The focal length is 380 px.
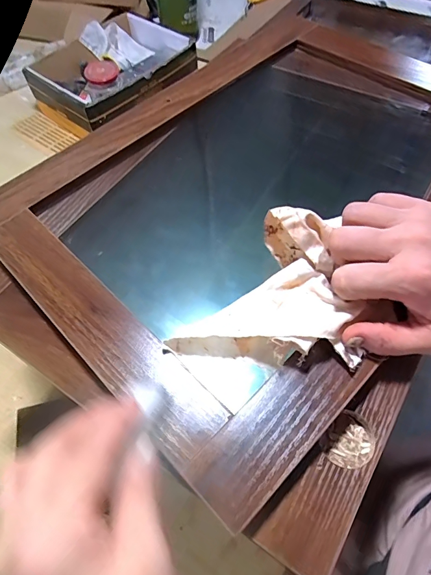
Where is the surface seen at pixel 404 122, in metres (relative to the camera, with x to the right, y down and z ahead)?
(0.208, -0.182, 0.414)

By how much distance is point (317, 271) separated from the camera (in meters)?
0.269

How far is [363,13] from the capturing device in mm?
1045

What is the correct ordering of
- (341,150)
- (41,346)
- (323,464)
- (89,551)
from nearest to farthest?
(89,551)
(323,464)
(41,346)
(341,150)

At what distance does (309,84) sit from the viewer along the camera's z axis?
45.7 centimetres

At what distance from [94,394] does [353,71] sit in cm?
45.0

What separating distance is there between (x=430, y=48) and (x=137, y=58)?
75.1cm

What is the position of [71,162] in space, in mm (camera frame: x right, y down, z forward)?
(-141, -123, 369)

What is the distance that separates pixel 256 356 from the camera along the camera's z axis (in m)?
0.253

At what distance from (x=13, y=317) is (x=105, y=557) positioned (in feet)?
0.679

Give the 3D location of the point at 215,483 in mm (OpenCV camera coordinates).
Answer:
(0, 111, 213)

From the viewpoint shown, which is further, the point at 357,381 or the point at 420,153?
the point at 420,153

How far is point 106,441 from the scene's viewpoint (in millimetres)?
185

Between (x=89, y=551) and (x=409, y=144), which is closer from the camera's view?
(x=89, y=551)

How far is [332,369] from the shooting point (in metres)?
0.244

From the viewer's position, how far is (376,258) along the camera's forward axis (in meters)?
0.234

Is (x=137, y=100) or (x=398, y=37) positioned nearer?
(x=137, y=100)

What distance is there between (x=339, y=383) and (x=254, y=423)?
60mm

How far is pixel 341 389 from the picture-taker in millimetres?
237

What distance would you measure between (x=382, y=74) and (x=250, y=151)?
0.628 feet

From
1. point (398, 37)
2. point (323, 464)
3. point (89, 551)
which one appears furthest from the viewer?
point (398, 37)

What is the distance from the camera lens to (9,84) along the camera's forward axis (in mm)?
944

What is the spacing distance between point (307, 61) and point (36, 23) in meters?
0.894
